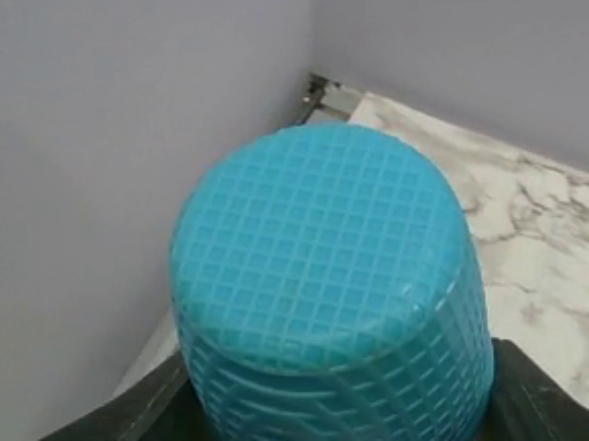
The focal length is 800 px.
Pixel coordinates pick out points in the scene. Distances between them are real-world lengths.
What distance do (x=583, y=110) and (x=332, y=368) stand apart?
554 mm

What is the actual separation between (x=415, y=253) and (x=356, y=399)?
0.062 ft

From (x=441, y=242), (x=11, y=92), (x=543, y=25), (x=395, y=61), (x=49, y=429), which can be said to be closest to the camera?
(x=441, y=242)

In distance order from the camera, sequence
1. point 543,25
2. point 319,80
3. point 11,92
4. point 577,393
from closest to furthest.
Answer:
point 11,92 → point 577,393 → point 543,25 → point 319,80

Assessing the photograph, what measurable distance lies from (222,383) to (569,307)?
0.502m

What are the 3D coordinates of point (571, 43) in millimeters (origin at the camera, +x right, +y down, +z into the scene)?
(197, -126, 552)

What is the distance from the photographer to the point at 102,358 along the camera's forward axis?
1.682 feet

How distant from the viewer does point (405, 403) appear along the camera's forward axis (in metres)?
0.098

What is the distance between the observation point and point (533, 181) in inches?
24.32

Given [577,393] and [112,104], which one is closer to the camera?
[112,104]

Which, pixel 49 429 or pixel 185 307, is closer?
pixel 185 307

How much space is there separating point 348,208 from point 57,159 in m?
0.317

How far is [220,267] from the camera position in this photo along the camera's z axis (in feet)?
0.321

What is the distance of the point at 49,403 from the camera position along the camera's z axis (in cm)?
47.1

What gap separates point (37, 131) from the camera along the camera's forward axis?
370 mm

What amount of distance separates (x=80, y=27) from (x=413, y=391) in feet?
1.027

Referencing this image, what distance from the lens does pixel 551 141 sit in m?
0.626

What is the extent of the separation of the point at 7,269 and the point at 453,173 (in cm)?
35.5

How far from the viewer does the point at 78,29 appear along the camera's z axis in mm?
370

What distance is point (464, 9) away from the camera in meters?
0.576

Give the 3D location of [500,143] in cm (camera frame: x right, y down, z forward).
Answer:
(17.0, -6.3, 64.1)

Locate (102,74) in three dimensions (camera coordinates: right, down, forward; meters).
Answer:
(-0.091, -0.070, 0.402)

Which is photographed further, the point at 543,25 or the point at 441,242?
the point at 543,25
